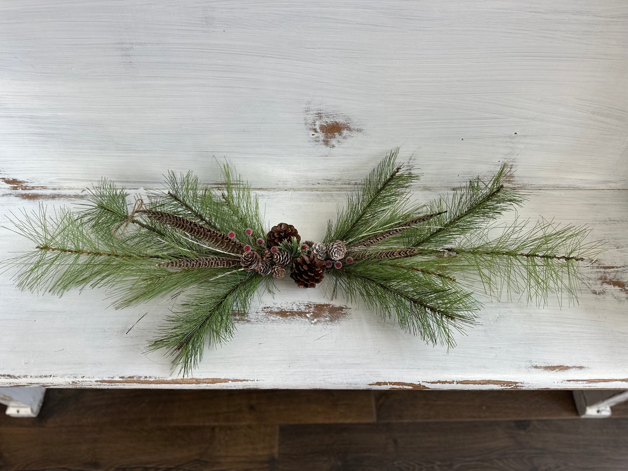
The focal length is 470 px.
The distance between the lens and the spot at pixel (354,184) is 745 millimeters.
The distance between the lens and the cluster of pine cones located at (296,265) is 646 millimeters.
The distance between the lens and the pine branch stem located at (514,254) is 634 millimeters.
The distance between the lens and the striped feather located at (195,230) is 588 millimeters.
The distance between the lens and the spot at pixel (115,36) is 591 millimeters.
